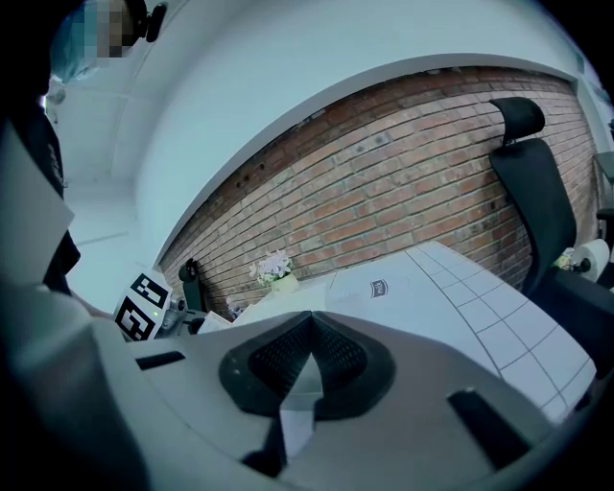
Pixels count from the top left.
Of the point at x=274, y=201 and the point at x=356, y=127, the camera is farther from the point at x=274, y=201.
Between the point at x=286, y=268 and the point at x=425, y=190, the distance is 64.7 centimeters.
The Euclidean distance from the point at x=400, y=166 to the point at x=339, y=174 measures 25.1 centimeters.
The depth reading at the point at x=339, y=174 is 57.0 centimeters.
